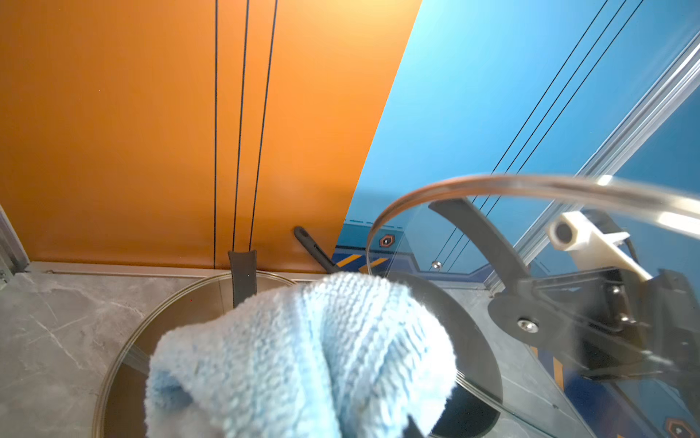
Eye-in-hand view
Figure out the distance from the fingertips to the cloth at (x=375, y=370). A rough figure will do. 4 cm
